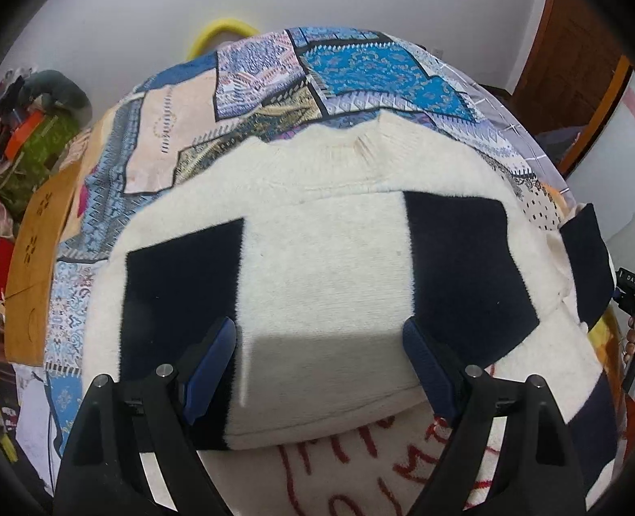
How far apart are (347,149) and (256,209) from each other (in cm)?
8.2

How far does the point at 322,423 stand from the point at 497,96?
2.343 metres

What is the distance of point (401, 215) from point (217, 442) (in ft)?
0.536

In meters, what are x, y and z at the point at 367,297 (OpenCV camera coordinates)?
(0.026, 0.020, 0.124)

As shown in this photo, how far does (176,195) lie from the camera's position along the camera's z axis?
17.5 centimetres

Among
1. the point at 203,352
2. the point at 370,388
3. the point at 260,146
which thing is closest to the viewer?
the point at 203,352

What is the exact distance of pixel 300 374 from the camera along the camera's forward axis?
0.112 m

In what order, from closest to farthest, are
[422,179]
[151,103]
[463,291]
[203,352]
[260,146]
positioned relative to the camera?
1. [203,352]
2. [463,291]
3. [422,179]
4. [260,146]
5. [151,103]

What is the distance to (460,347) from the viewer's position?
112 mm

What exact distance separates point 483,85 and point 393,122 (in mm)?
2092

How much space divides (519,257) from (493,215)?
39mm

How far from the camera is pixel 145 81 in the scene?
0.395 m

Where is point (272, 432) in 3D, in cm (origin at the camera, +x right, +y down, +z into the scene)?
(-2.2, 8.5, 9.8)

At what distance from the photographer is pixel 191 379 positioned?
2.69 inches

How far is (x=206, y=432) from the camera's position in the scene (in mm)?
97

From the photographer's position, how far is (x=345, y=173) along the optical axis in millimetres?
165

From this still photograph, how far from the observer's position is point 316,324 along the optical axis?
0.397 ft

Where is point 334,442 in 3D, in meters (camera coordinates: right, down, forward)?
(0.008, 0.087, 0.094)

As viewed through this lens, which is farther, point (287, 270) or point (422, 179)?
point (422, 179)

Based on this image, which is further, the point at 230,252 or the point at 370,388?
the point at 230,252

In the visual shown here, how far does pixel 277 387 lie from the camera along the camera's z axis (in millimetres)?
110

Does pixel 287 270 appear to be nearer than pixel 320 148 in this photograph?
Yes

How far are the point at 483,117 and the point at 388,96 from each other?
200mm
